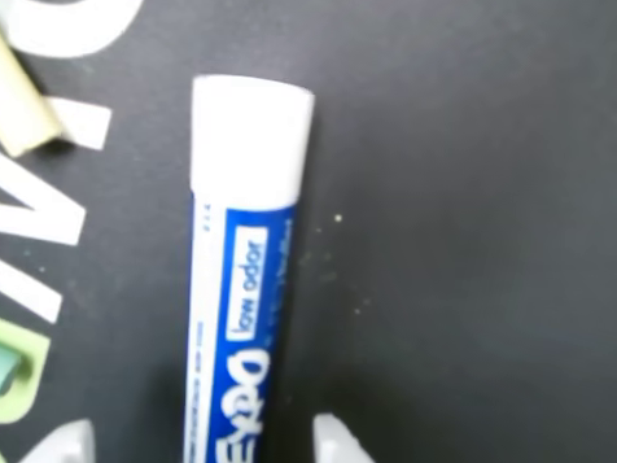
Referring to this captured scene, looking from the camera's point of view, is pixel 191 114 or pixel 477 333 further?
pixel 477 333

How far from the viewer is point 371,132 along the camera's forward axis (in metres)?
0.08

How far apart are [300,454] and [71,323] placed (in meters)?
0.06

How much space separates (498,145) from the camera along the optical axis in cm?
8.4

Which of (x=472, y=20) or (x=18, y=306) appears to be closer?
(x=472, y=20)

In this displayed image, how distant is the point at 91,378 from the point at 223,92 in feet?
0.26

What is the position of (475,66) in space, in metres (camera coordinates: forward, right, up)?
(0.078, 0.028, 0.028)

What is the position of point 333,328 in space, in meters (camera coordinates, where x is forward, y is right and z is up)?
(0.099, 0.006, -0.021)

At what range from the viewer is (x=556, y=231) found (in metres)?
0.09

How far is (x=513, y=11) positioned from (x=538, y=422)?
92mm

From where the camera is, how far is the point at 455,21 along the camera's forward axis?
75mm

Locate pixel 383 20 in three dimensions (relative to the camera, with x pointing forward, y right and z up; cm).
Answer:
(7.4, 1.2, 3.5)

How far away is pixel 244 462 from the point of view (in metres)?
0.09

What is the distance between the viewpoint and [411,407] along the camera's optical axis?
4.28 inches

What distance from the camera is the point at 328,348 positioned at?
0.10 meters

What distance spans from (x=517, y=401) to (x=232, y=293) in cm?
7.6

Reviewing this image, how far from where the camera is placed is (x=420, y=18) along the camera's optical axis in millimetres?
75

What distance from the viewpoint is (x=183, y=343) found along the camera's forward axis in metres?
0.10

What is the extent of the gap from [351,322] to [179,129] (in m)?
0.05

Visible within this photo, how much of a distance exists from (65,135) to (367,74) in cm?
5.6

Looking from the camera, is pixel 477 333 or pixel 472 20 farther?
pixel 477 333
